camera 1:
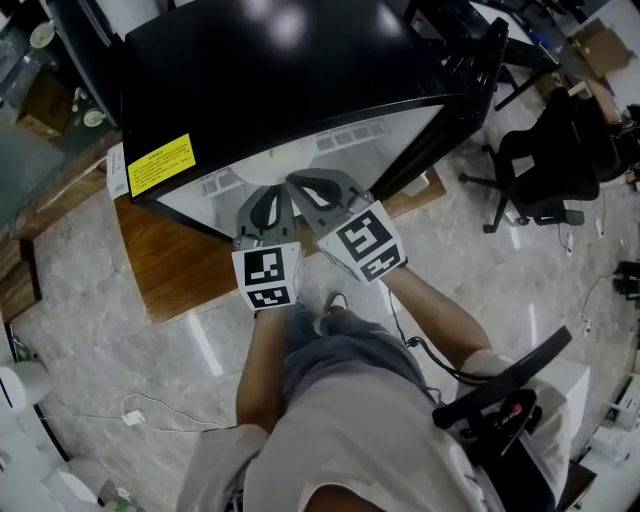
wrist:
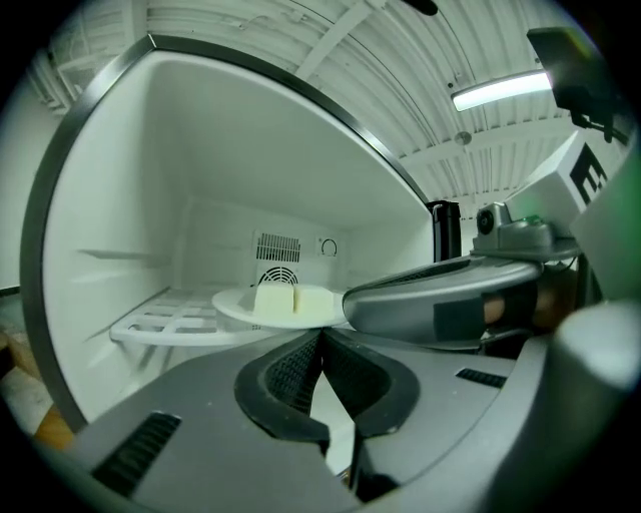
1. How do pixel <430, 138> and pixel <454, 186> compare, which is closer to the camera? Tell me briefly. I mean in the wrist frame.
Should be pixel <430, 138>.
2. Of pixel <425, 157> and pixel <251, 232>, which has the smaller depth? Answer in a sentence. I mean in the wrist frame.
Pixel <251, 232> is closer to the camera.
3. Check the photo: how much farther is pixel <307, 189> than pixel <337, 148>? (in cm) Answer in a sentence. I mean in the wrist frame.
Pixel <307, 189> sits 7.7 centimetres further back.
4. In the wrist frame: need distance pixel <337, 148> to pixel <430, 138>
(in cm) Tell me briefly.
Roughly 263.5 centimetres.
